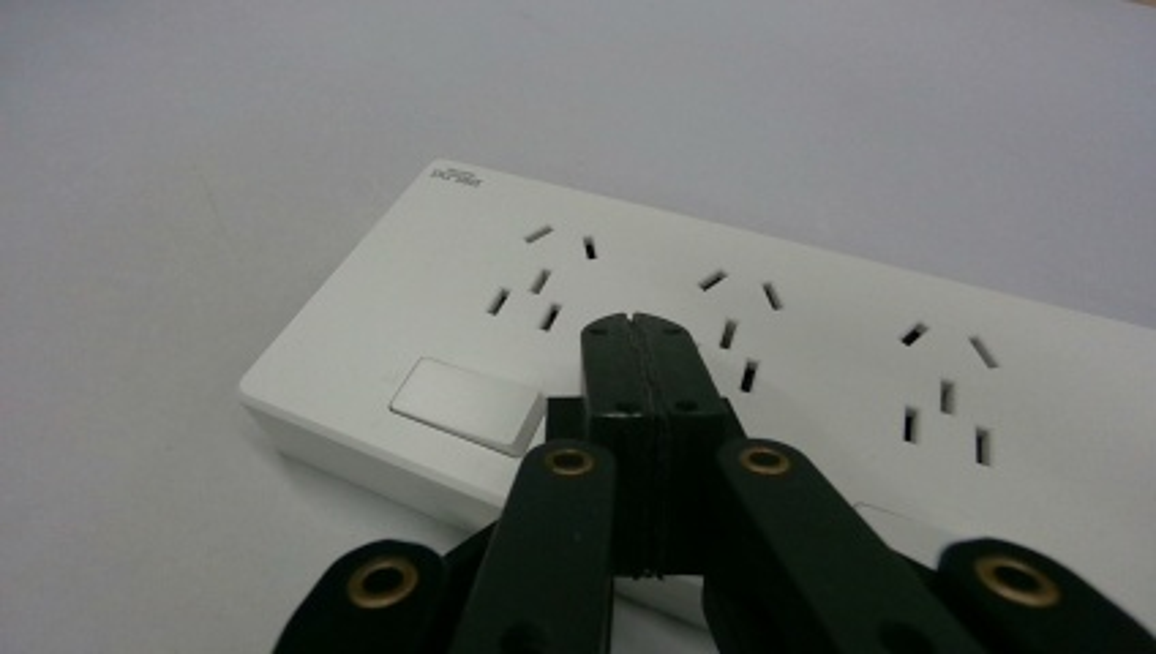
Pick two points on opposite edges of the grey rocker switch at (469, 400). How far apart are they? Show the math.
Physical size ≈ 1.3 cm
Edges: (457, 434), (479, 375)
Size in the image = sqrt((479 - 457)^2 + (434 - 375)^2) = 63 px
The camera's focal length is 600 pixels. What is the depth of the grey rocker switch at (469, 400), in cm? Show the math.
Distance from the camera = focal length * physical size / size in the image = 600 * 1.3 / 63 = 12.4 cm
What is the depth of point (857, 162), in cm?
20.1
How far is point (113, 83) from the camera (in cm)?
24.5
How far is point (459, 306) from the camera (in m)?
0.13
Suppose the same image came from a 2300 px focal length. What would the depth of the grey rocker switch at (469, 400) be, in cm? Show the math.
Distance from the camera = focal length * physical size / size in the image = 2300 * 1.3 / 63 = 47.5 cm
